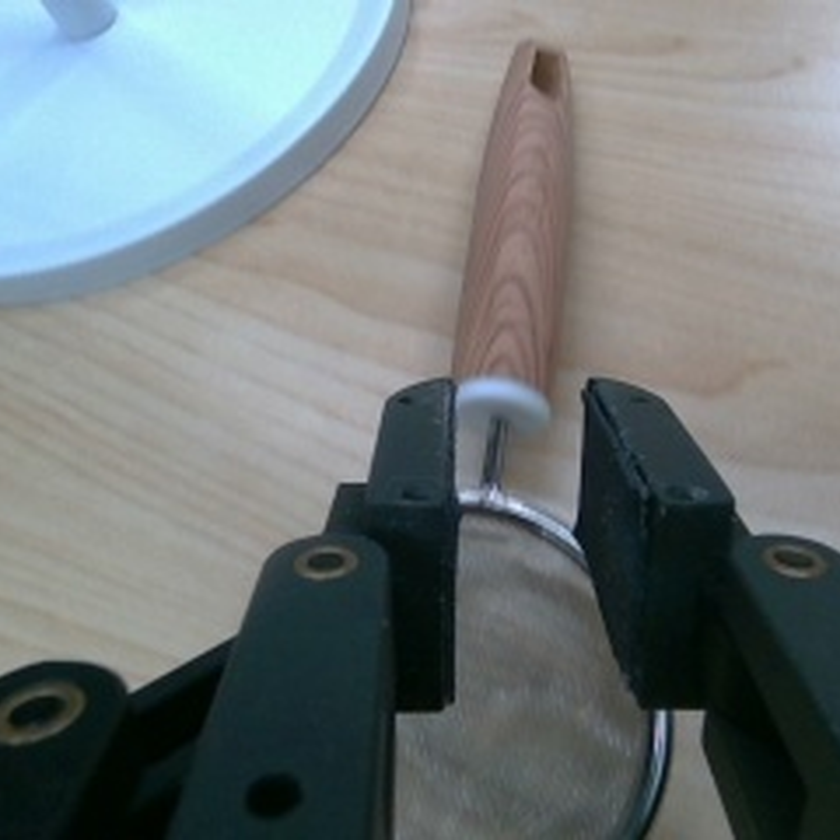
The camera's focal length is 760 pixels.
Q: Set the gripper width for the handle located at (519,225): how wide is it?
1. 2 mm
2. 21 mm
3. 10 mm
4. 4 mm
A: 2.
